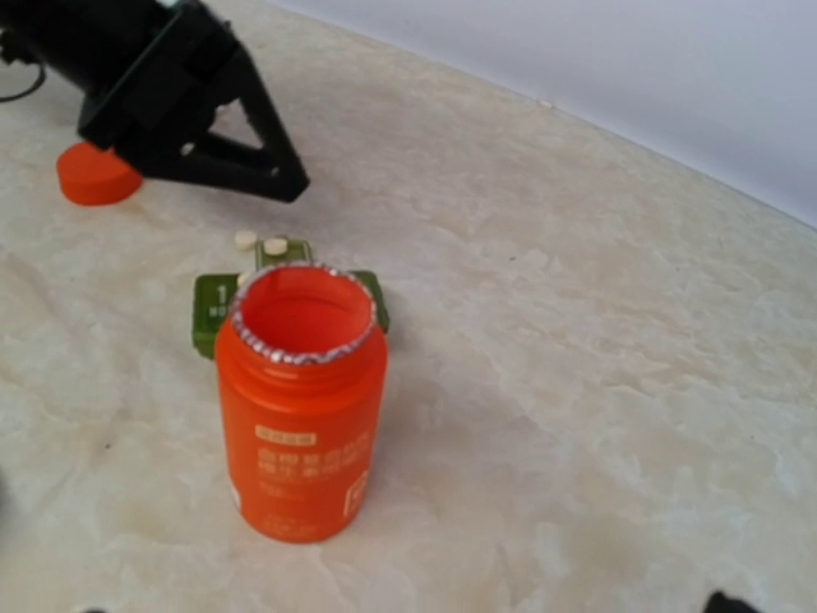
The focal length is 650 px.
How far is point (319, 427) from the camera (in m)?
0.185
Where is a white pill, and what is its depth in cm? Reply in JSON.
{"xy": [245, 236], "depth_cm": 35.7}
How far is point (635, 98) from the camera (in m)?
0.534
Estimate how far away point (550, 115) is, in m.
0.528
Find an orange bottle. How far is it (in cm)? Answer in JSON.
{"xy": [276, 386], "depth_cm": 17.7}
